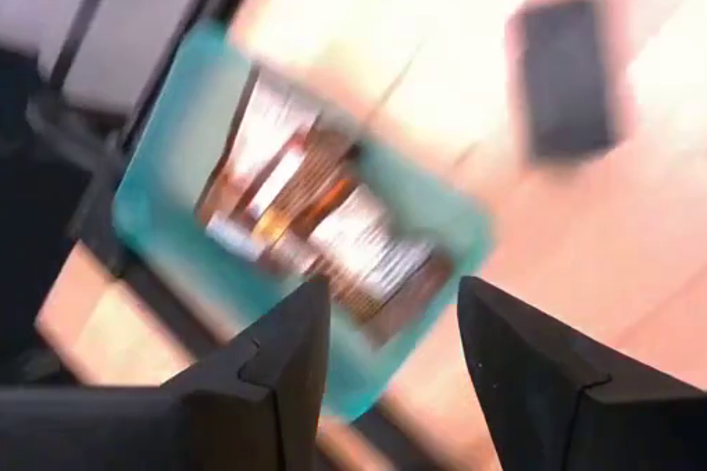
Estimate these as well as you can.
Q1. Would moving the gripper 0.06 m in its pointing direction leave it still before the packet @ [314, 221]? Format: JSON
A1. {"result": true}

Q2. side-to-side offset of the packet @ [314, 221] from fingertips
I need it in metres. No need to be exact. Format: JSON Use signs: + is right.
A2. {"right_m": -0.03}

